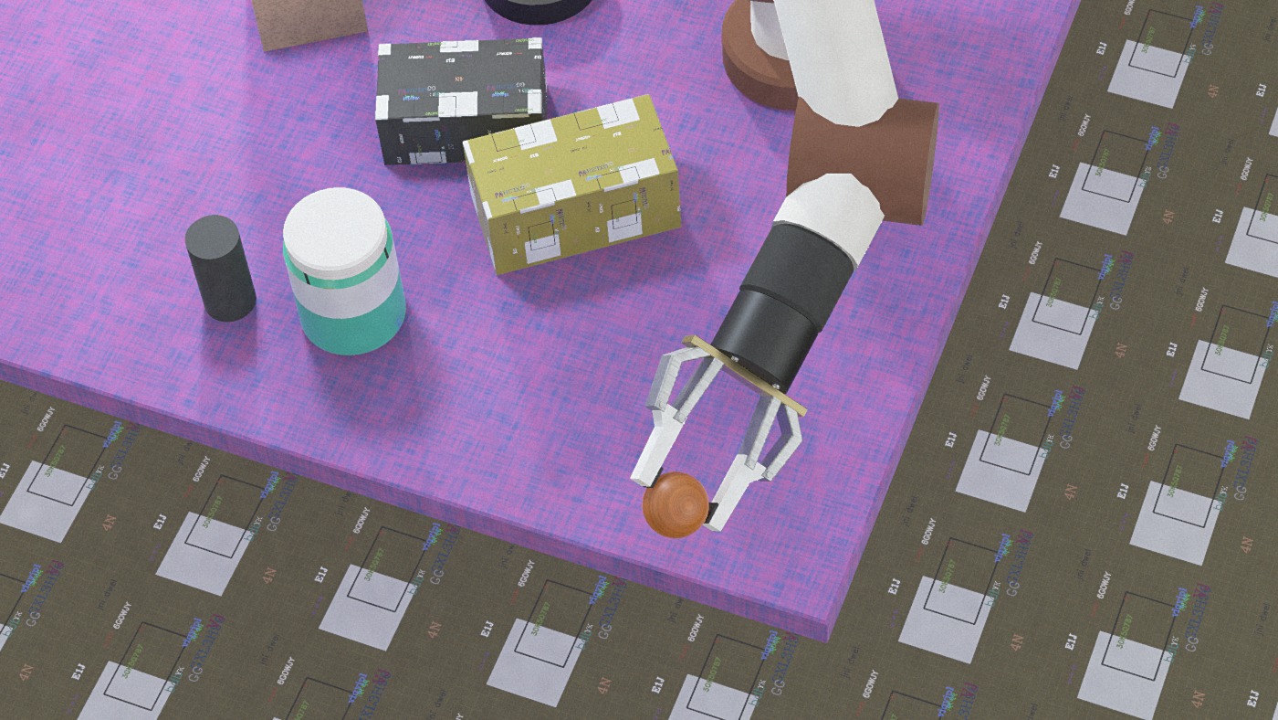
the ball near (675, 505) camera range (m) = 1.84
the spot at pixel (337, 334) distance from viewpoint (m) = 2.05
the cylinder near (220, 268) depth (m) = 2.05
